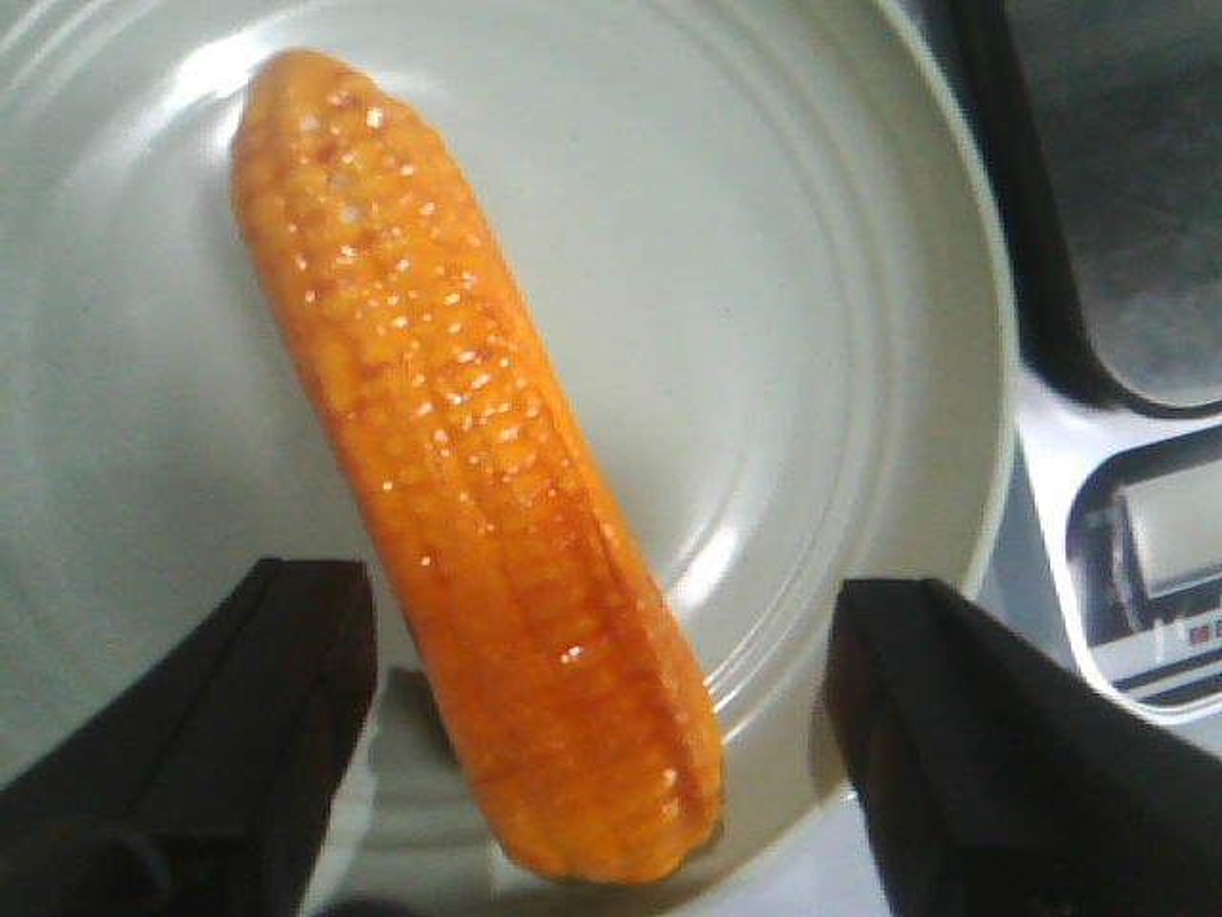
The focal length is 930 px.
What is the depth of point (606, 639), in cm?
13.3
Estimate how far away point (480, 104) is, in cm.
17.5
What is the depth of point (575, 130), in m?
0.18
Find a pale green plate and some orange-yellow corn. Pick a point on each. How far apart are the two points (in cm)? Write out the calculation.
Pale green plate: pixel (802, 287), depth ≈ 18.2 cm
Orange-yellow corn: pixel (468, 461), depth ≈ 13.3 cm
Difference in the image plane ≈ 6.5 cm
Depth difference = 18.2 - 13.3 = 4.9 cm
Distance = √(difference in the image plane² + depth difference²) = √(6.5² + 4.9²) = 8.1 cm
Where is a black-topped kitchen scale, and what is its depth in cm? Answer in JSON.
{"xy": [1127, 308], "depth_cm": 16.2}
